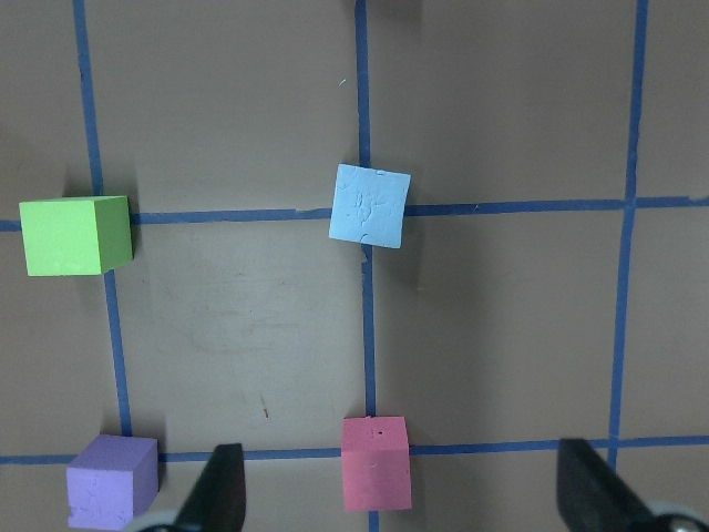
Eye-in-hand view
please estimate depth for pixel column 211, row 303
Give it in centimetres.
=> 49 centimetres.
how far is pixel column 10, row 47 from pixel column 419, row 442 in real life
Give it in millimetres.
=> 520 millimetres.
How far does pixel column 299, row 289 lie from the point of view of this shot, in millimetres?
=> 484 millimetres.
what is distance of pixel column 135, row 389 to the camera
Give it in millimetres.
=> 502 millimetres.
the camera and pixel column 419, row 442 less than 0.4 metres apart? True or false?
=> False.
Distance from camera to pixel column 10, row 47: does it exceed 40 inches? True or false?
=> False.
